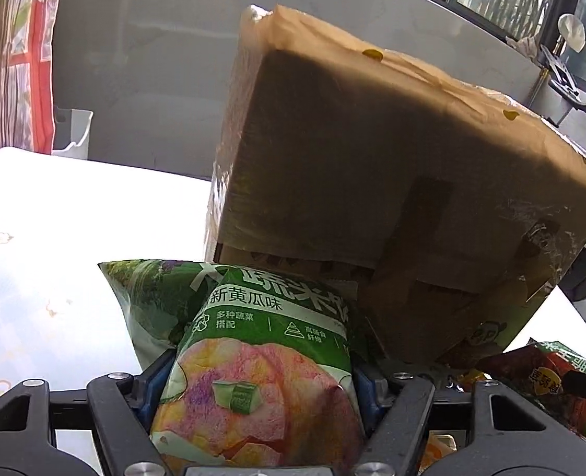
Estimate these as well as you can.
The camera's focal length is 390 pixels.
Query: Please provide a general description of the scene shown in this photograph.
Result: A green snack package with white Chinese lettering lies in front of a large brown cardboard box on a white surface. Black segmented gripper parts are visible along the lower edge, and part of another colourful package appears at the right. A plain grey panel stands in the background.
Query: Range to the surface at (412,315)? I need it in centimeters. Answer in JSON.
Result: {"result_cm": 27.4}
Query: How far away does the green cucumber-flavour snack bag at (262,325) sit from the point where this was shot? I need it in centimeters. Answer in JSON.
Result: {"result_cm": 11.2}
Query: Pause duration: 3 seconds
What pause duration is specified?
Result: 3 seconds
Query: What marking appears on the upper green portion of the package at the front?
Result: It bears white printed Chinese characters.
Query: What distance is the big brown cardboard box at (398,148) from the camera at? I need it in centimeters. Answer in JSON.
Result: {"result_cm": 19.9}
